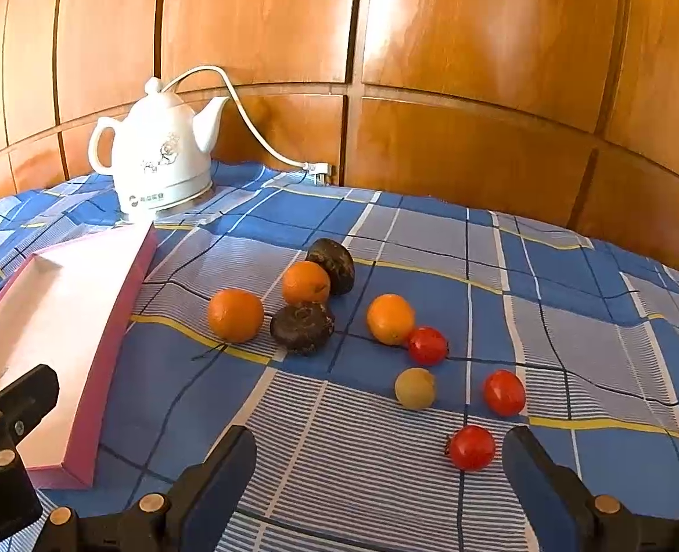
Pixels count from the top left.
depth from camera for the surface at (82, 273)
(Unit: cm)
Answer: 32.9 cm
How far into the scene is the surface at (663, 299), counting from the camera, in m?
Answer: 0.341 m
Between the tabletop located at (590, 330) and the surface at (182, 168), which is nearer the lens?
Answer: the tabletop located at (590, 330)
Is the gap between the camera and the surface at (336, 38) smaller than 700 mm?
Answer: yes
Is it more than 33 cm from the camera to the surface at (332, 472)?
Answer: no
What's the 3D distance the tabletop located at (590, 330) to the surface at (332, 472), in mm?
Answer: 278 mm
